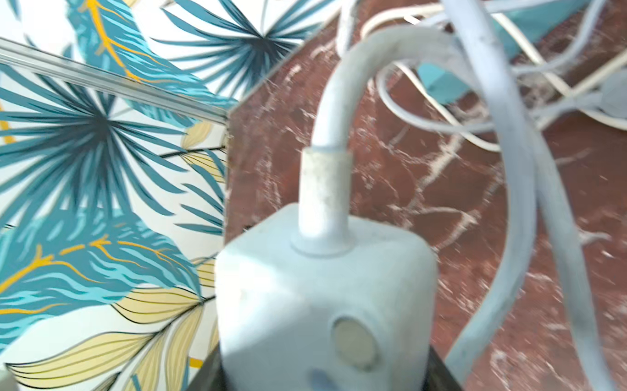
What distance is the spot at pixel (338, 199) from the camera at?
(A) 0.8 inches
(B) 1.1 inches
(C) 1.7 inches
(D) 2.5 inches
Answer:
(D) 2.5 inches
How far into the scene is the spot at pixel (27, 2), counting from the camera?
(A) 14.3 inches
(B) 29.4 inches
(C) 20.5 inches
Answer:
(C) 20.5 inches
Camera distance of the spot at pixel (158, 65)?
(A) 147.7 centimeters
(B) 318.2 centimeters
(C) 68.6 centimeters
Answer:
(C) 68.6 centimeters
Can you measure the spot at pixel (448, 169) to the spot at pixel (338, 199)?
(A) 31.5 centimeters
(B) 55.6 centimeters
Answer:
(A) 31.5 centimeters
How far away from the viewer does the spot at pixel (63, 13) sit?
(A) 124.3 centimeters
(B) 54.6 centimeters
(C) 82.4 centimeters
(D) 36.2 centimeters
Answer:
(B) 54.6 centimeters
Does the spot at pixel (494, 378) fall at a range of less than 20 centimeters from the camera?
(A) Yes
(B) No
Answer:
(B) No
